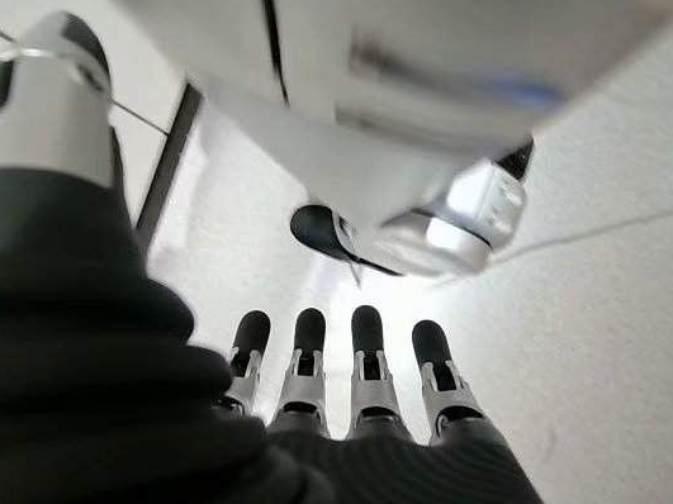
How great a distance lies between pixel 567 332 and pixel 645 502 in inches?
10.96

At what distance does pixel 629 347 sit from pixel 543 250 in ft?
0.643

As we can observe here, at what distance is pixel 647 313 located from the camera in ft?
2.131

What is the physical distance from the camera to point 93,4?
0.344 meters

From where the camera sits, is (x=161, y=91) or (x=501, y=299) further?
(x=501, y=299)

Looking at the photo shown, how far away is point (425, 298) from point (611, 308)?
11.28 inches

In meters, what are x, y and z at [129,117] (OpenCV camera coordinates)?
(-0.227, -0.148, 0.434)

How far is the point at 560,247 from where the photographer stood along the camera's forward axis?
65.3cm

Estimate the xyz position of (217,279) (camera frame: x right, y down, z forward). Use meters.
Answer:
(-0.173, 0.040, 0.572)

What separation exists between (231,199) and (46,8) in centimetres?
29.6

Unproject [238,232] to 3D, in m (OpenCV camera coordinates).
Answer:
(-0.142, -0.028, 0.574)

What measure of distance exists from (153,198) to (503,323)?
56.1 cm

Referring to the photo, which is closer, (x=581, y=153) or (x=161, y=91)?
(x=161, y=91)

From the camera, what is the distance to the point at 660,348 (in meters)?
0.648

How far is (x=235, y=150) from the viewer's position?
1.873ft

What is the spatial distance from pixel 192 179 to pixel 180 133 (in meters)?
0.063

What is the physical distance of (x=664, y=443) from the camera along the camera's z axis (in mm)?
647

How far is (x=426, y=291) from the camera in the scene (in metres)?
0.644

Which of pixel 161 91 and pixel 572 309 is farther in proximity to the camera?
pixel 572 309

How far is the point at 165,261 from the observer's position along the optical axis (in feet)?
1.868

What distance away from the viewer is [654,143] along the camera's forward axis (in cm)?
64.8
